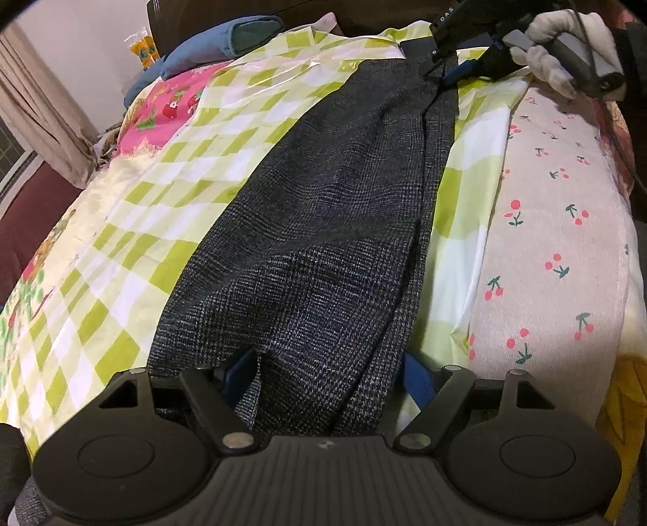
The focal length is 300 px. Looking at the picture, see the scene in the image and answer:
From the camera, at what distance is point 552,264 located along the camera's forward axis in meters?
0.104

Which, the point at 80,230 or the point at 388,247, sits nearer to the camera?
the point at 388,247

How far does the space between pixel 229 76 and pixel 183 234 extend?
0.473m

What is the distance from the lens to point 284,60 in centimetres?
50.5

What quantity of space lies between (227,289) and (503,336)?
0.129 meters

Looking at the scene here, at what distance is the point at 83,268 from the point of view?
0.396 meters

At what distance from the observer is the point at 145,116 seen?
2.178 ft

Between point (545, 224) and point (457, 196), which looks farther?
point (457, 196)

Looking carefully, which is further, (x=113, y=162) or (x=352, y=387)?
(x=113, y=162)

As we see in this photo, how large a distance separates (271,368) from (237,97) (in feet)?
1.936

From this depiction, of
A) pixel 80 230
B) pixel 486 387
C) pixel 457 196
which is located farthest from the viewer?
pixel 80 230

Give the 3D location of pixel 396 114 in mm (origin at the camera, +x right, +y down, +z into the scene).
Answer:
(65, -158, 248)

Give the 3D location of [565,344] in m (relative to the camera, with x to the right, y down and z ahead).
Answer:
(0.087, 0.023, 0.083)

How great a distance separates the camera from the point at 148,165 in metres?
0.538

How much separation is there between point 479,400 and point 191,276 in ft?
0.521

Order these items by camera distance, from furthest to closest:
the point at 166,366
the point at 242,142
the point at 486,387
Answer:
the point at 242,142 → the point at 166,366 → the point at 486,387

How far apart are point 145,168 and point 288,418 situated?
0.646m

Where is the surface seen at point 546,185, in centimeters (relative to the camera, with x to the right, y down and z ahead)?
(11.8, -5.2, 12.5)

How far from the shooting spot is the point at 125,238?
0.384 m

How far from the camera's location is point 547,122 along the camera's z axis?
0.522 ft

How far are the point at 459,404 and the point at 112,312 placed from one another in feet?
1.095

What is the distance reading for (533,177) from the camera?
0.436ft

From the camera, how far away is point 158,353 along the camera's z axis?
14.1 centimetres
